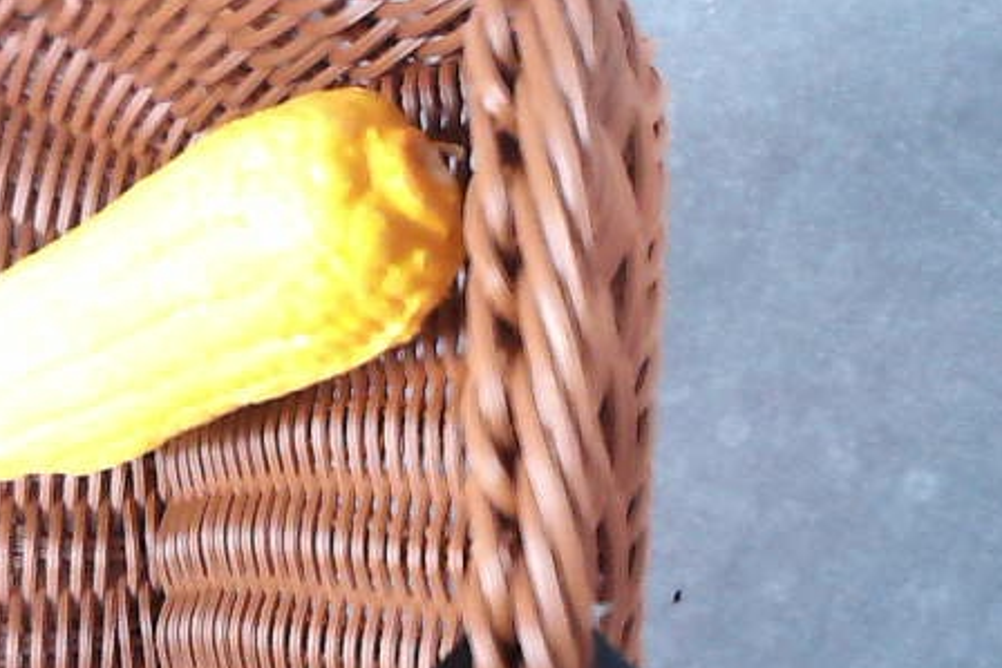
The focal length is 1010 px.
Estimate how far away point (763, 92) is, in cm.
37.0
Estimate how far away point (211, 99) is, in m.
0.224
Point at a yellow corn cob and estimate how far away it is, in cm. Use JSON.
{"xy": [291, 249], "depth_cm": 15.1}
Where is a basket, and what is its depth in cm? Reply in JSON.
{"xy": [142, 649], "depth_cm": 23.2}
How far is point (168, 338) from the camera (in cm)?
17.1
